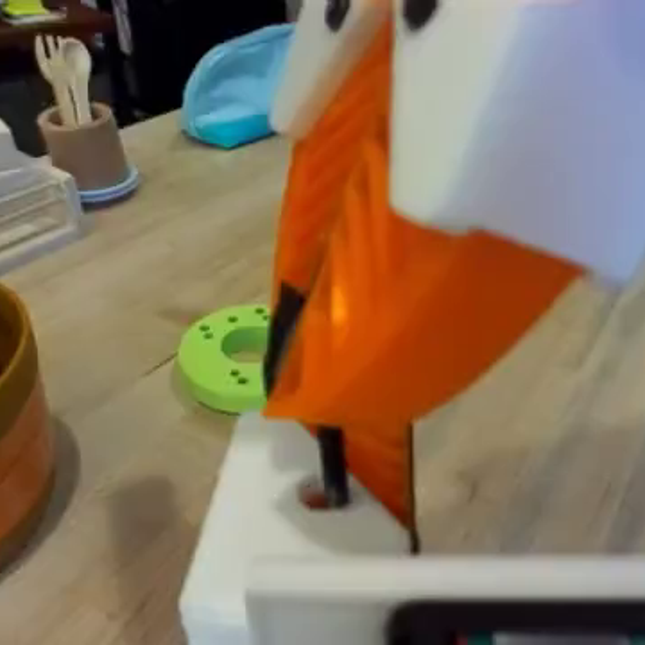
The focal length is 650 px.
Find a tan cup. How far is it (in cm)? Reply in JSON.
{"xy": [86, 146], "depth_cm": 53.3}
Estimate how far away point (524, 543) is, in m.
0.33
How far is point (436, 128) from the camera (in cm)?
8.8
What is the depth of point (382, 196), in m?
0.11
